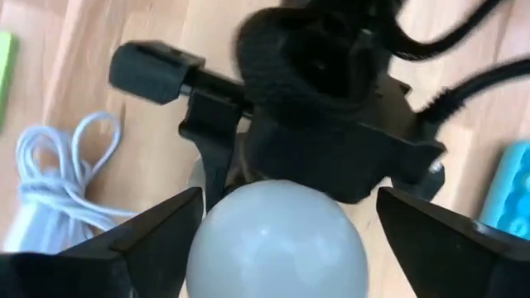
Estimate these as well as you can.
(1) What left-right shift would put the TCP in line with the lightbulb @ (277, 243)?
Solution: Left by 0.8 centimeters.
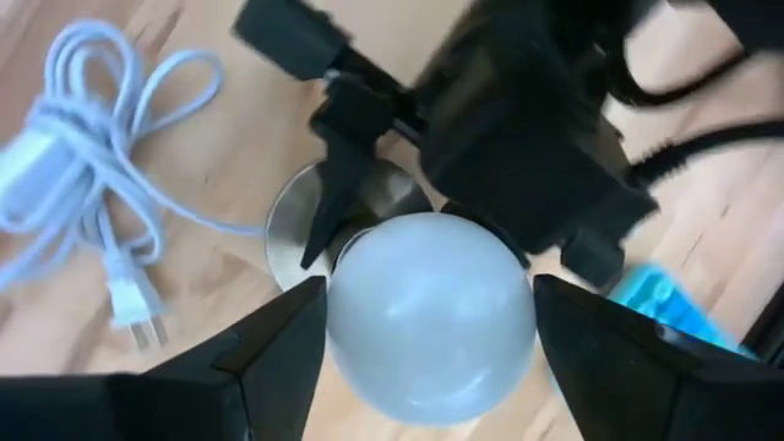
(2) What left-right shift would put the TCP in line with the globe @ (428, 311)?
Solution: Left by 0.3 centimeters.
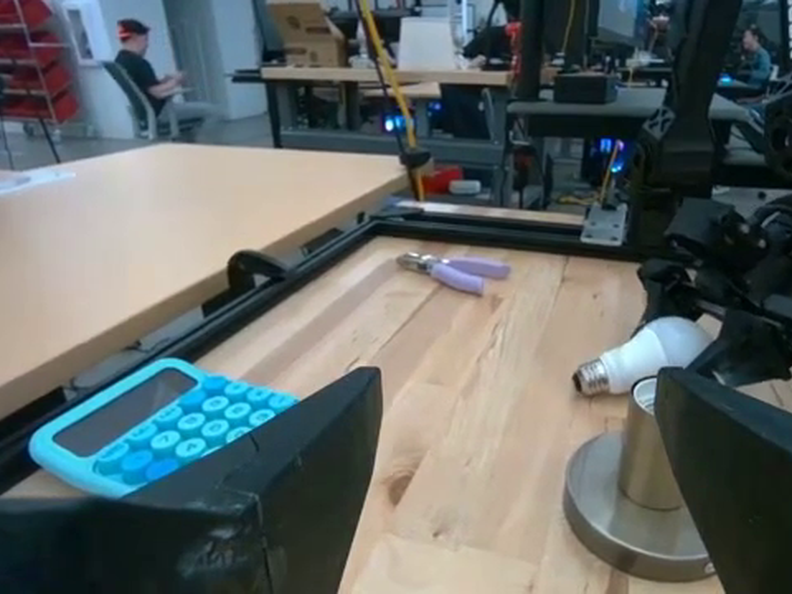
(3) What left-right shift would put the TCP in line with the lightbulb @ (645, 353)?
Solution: Right by 11.7 centimeters.
